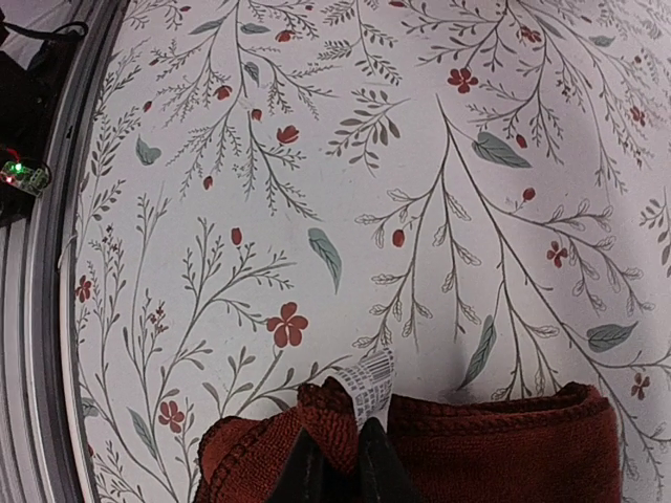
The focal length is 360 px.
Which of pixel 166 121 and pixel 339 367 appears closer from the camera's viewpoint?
pixel 339 367

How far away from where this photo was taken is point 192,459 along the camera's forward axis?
0.145m

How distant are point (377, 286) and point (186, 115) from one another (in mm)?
152

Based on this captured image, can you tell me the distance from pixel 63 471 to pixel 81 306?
0.113m

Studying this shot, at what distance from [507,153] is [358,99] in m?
0.085

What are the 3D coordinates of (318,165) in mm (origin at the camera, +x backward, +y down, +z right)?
(-176, -42, -10)

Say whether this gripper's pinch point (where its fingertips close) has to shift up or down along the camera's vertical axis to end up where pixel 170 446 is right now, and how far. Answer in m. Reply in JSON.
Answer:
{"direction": "down", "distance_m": 0.047}

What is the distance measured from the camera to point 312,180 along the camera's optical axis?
174 millimetres

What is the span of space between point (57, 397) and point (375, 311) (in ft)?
0.689

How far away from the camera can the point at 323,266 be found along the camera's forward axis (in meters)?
0.162

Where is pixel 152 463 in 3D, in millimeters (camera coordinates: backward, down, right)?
(-145, 111, -96)

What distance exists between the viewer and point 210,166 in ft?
0.601

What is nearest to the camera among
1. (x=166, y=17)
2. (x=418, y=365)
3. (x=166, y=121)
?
(x=418, y=365)

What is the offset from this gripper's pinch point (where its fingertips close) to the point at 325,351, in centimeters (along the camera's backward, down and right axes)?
(-5.9, -0.8, -0.6)

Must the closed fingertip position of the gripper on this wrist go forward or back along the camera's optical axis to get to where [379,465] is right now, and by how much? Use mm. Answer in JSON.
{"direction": "back", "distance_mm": 29}

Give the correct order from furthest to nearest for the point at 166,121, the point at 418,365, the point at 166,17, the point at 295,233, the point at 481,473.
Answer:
the point at 166,17 > the point at 166,121 > the point at 295,233 > the point at 418,365 > the point at 481,473

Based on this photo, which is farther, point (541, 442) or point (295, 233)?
point (295, 233)

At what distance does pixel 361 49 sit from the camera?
193mm

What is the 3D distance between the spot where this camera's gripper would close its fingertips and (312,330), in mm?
65

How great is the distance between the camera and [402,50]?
19.0 centimetres

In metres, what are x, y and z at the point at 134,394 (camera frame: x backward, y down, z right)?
(-0.156, 0.076, -0.106)

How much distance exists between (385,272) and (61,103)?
0.290 meters

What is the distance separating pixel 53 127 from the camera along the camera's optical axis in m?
0.213

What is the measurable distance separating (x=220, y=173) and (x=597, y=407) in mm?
196

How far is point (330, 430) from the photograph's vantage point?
0.229ft

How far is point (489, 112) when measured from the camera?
0.571ft

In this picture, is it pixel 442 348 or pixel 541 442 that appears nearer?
pixel 541 442
